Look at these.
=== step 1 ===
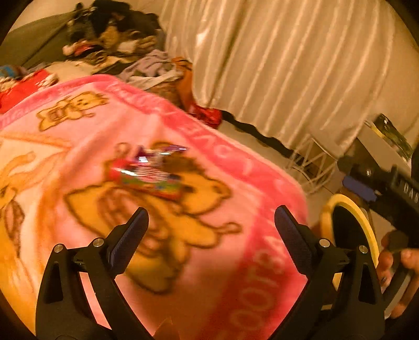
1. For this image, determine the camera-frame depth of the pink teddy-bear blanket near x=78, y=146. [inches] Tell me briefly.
7.3 inches, roughly.
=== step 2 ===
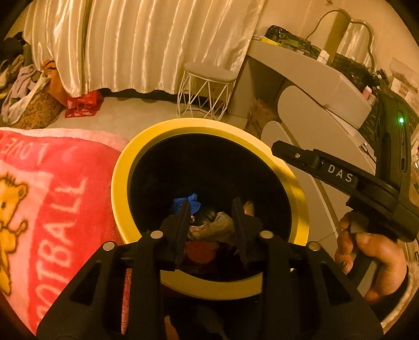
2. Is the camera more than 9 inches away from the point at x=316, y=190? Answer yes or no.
Yes
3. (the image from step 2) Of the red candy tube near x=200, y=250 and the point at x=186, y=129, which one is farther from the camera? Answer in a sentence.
The red candy tube near x=200, y=250, it's more distant.
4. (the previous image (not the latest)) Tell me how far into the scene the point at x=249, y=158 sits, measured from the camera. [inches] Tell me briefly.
12.3 inches or so.
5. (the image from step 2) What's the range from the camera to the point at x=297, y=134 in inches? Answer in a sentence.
The depth is 21.4 inches.
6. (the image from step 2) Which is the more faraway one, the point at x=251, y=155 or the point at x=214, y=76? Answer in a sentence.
The point at x=214, y=76, it's more distant.
